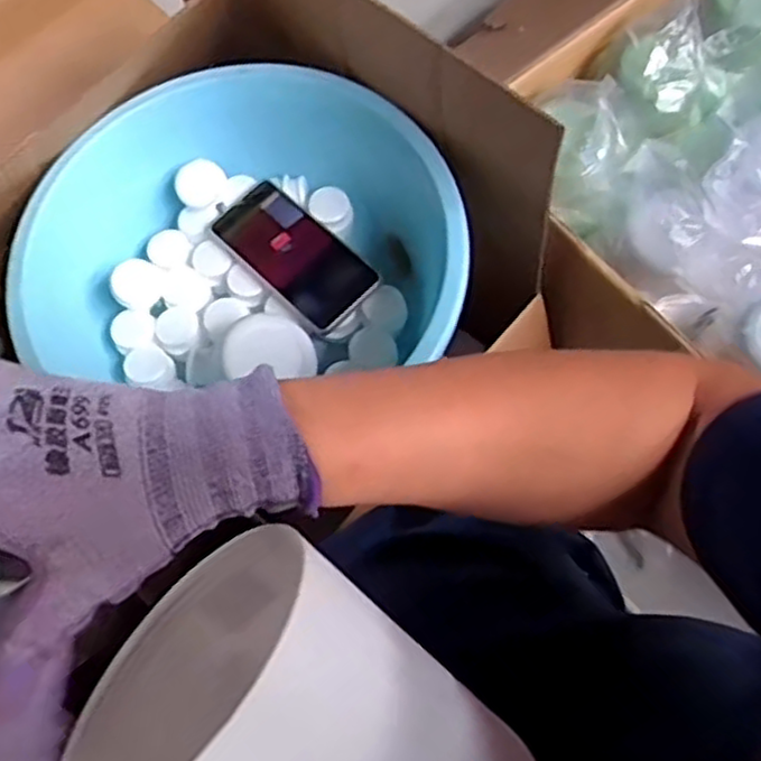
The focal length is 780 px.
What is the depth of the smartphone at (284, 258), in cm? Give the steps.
Edges: (237, 201), (353, 311)
Actual size parallel to the image plane ≈ 14.4 cm
Size in pixels = sqrt((353 - 237)^2 + (311 - 201)^2) = 160 px
Distance = focal length * actual size / size in pixels = 780 * 14.4 / 160 = 70.2 cm
